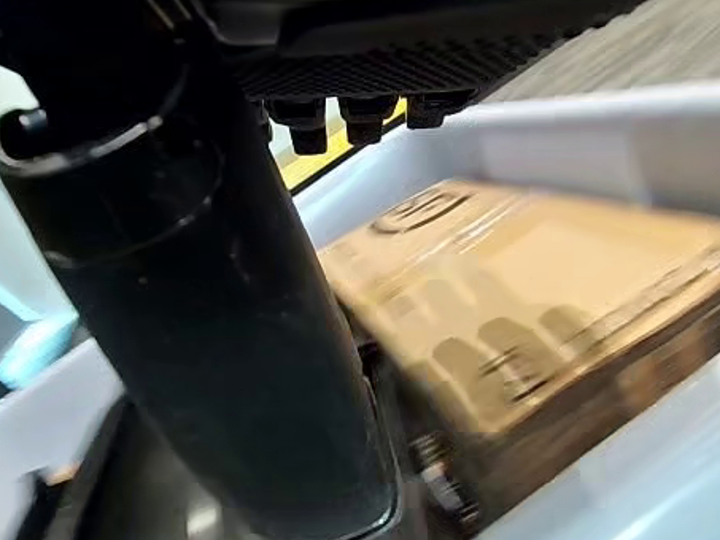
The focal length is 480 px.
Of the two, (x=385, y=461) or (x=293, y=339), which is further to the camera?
(x=385, y=461)

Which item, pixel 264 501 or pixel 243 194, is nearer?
pixel 243 194

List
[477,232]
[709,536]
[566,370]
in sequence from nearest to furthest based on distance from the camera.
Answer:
[709,536], [566,370], [477,232]

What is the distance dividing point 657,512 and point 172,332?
12.8cm

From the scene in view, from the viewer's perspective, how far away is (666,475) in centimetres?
12.8

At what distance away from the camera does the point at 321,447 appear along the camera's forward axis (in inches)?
3.26

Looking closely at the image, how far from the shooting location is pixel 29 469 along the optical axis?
1.175 ft

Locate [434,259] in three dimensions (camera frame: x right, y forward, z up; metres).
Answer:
(0.045, 0.295, 0.006)

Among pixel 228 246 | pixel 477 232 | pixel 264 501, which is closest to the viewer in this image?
pixel 228 246

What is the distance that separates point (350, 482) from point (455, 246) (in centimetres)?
22.1

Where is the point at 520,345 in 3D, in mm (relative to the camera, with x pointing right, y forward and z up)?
(66, 204, -31)

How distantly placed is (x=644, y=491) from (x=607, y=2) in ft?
0.404

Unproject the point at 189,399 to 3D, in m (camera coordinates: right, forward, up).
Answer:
(-0.025, 0.069, -0.019)

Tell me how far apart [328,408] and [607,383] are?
5.47 inches

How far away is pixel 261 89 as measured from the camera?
0.066m

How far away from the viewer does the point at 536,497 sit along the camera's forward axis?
140 millimetres

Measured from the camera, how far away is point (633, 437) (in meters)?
0.139

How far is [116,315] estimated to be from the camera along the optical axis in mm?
59

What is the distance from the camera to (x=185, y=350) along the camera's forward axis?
64 millimetres

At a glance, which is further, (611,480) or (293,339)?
(611,480)

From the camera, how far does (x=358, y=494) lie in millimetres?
93

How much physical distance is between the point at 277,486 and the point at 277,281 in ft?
0.135

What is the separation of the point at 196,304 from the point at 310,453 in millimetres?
37
